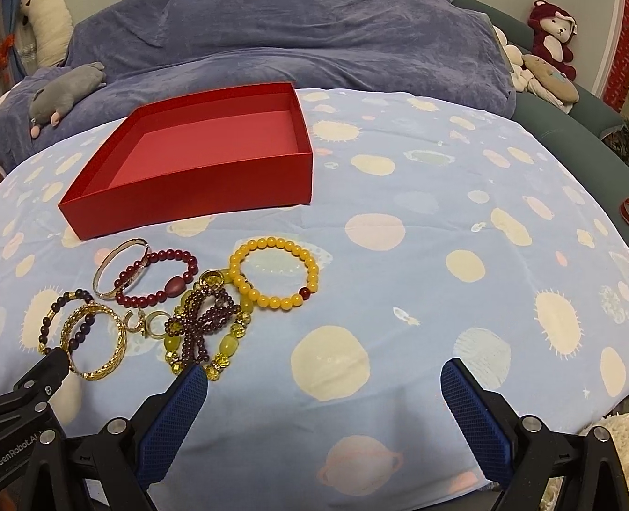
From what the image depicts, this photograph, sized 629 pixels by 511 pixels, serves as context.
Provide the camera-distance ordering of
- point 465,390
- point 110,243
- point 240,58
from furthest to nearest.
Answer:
1. point 240,58
2. point 110,243
3. point 465,390

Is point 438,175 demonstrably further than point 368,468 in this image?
Yes

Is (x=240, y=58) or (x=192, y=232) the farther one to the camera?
(x=240, y=58)

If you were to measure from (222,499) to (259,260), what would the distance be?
160mm

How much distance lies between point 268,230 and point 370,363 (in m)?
0.13

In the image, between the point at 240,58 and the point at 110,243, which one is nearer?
the point at 110,243

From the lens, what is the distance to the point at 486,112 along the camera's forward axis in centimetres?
50.7

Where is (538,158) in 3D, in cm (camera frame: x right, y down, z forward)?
(39.4, -18.6, 38.3)

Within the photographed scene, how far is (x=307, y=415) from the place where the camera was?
0.14m

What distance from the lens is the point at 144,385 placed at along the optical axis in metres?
0.14

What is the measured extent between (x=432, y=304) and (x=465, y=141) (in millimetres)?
316

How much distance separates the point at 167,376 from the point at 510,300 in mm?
252

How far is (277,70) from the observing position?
80.6 cm

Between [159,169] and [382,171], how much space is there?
0.830ft

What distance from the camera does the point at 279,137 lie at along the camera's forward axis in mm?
340

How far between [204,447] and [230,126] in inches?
14.91

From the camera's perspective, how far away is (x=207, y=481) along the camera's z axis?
4.37 inches

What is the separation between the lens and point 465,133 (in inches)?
15.61

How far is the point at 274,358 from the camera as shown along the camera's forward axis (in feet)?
0.53

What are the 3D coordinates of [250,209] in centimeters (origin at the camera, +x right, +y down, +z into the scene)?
(-5.6, -4.0, 24.6)

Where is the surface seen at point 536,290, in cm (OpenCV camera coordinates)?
(19.1, 2.5, 19.6)

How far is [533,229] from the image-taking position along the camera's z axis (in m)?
0.25

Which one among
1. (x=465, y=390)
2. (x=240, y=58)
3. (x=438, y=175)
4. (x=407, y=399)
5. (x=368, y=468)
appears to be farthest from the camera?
(x=240, y=58)
